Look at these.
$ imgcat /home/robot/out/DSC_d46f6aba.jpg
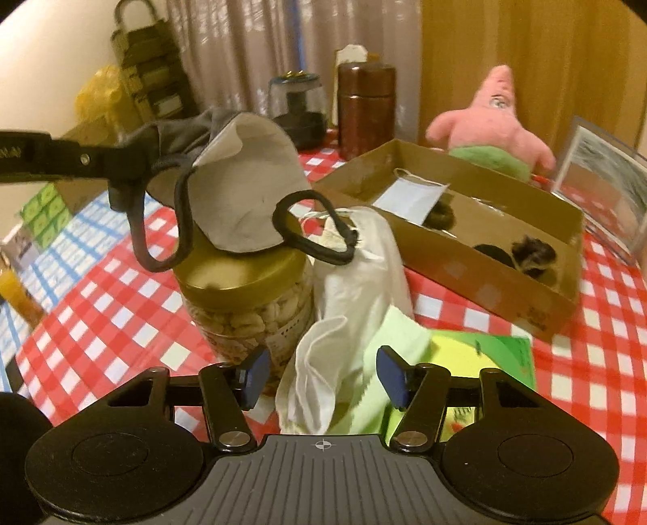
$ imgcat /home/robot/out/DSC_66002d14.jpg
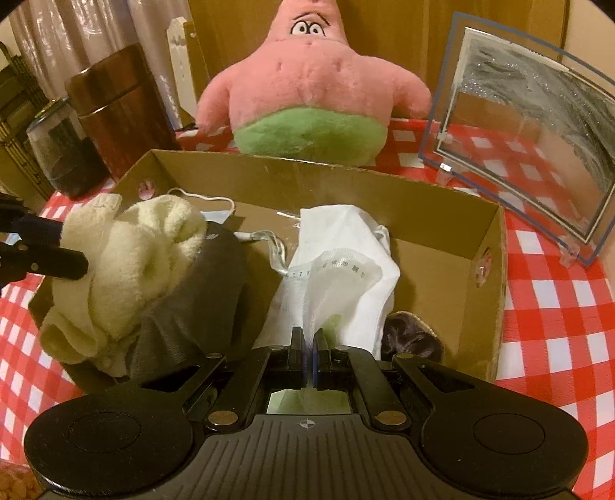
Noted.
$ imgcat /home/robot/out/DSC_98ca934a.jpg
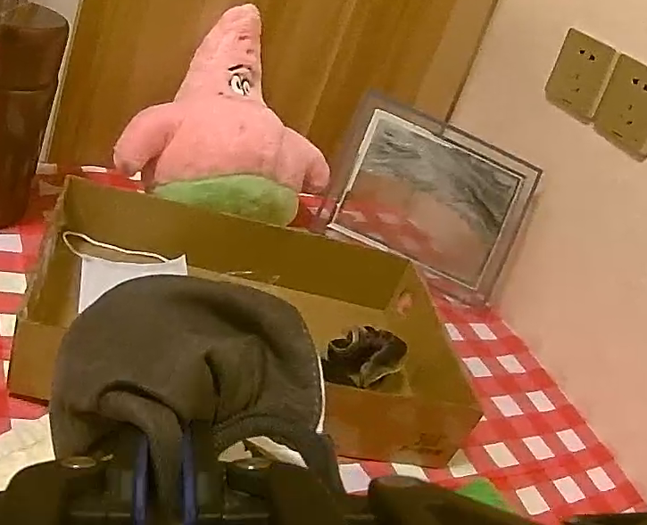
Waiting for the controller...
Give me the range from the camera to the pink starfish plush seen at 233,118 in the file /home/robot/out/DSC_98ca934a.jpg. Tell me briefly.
It's roughly 24.1 inches from the lens.

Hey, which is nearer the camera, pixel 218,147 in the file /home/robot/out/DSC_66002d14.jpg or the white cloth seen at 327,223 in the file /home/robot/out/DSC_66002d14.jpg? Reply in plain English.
Should be the white cloth seen at 327,223 in the file /home/robot/out/DSC_66002d14.jpg.

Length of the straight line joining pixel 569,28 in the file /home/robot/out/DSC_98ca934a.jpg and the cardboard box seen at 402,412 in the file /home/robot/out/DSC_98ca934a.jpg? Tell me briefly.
That's roughly 20.2 inches.

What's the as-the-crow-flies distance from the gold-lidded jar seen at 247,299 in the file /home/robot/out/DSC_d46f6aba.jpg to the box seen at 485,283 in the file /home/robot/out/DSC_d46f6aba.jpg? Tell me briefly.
Around 9.1 inches.

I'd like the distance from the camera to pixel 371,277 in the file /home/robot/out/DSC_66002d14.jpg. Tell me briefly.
Roughly 6.0 inches from the viewpoint.

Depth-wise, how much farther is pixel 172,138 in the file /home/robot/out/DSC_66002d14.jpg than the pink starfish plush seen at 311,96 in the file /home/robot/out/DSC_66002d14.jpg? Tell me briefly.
The gap is 4.8 inches.

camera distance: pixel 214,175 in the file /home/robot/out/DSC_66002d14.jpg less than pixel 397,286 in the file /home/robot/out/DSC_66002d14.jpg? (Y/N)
N

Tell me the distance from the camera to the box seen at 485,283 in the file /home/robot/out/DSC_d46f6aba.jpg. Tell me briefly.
Looks like 10.7 inches.

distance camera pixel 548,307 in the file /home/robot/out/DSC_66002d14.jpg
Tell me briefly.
About 6.9 inches from the camera.

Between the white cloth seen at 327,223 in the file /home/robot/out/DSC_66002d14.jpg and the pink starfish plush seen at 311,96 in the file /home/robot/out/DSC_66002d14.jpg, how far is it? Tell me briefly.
Around 4.2 inches, point to point.

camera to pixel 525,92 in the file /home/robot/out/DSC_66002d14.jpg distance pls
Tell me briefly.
That's 6.4 inches.

